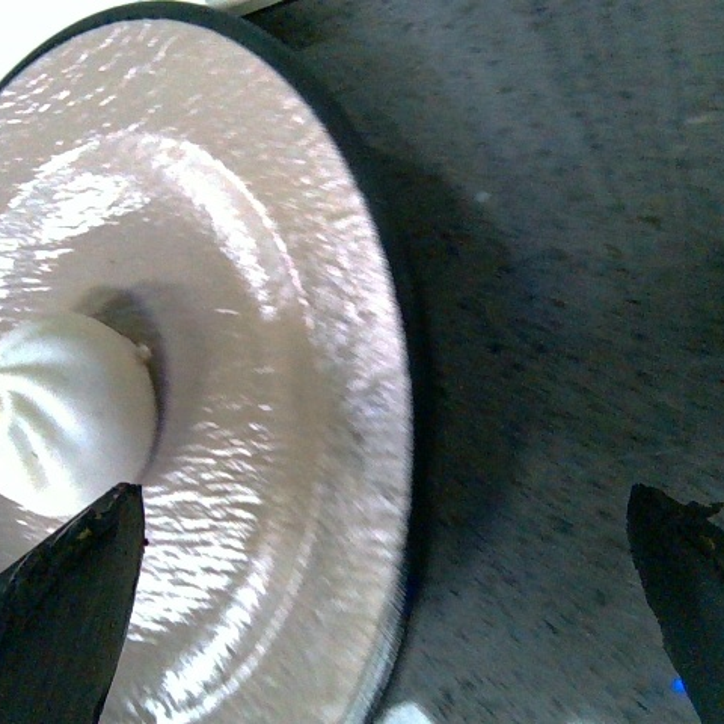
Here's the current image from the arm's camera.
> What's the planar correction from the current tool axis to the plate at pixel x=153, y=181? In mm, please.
left: 56 millimeters, then up: 31 millimeters
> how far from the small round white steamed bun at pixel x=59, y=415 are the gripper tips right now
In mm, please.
92 millimeters
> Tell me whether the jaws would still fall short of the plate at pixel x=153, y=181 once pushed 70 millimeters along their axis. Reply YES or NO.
YES
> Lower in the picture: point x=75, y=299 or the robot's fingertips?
the robot's fingertips
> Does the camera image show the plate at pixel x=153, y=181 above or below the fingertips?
above
